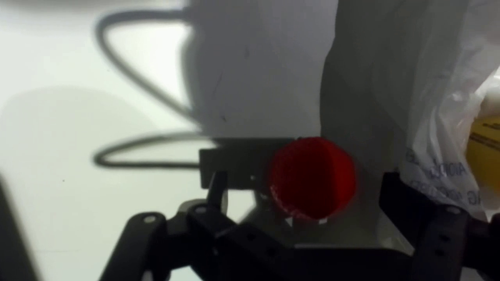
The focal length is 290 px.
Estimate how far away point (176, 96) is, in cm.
16.7
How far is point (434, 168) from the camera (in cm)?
11.9
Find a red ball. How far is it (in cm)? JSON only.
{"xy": [311, 171], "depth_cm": 15.5}
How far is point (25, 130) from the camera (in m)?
0.17
